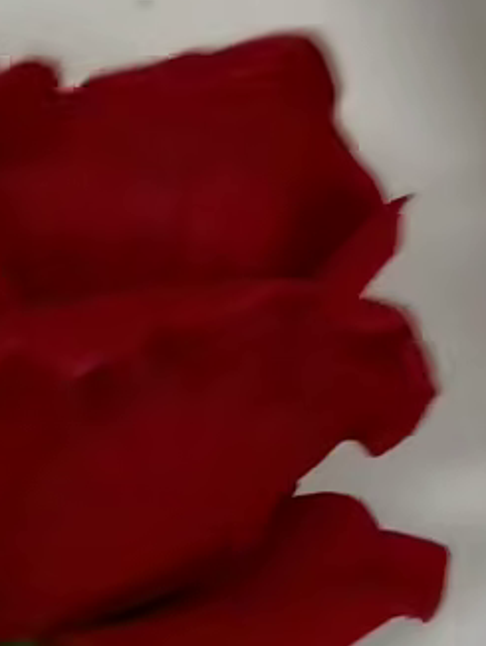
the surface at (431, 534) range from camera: 0.119 metres.
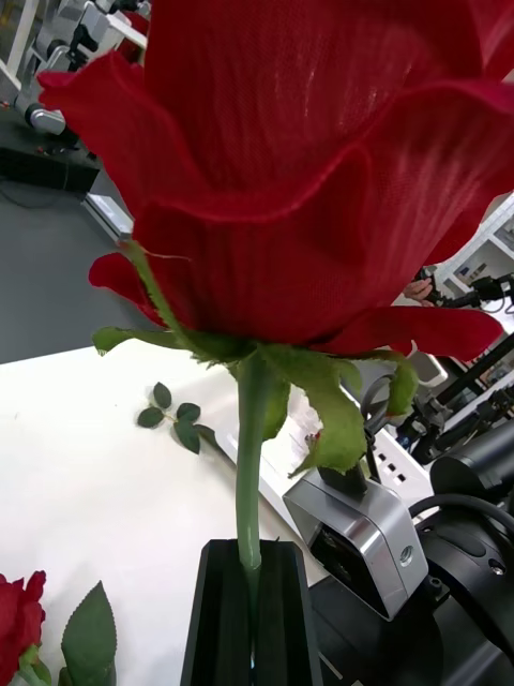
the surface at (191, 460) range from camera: 0.602 metres.
